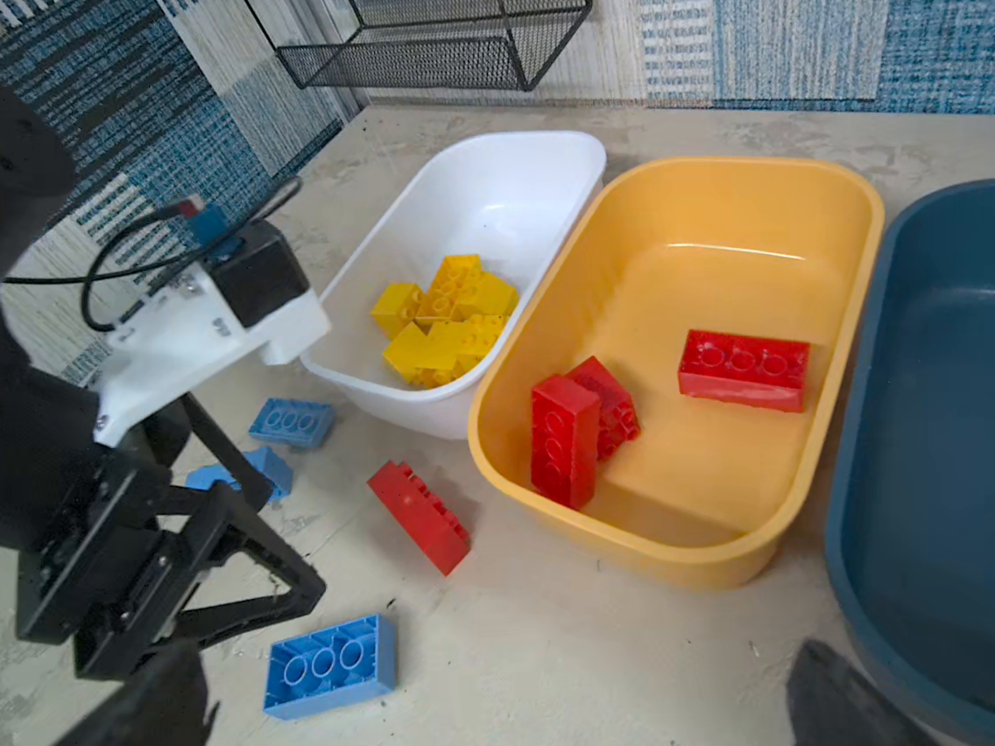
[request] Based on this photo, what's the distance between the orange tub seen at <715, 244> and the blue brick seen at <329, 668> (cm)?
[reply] Around 34.3 cm, point to point.
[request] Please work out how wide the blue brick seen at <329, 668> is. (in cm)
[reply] 4.0 cm, roughly.
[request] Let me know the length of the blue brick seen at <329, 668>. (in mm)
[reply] close to 71 mm
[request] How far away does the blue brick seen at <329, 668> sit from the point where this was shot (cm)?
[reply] It's about 30.0 cm away.
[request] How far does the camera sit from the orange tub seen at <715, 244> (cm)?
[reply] About 41.2 cm from the camera.
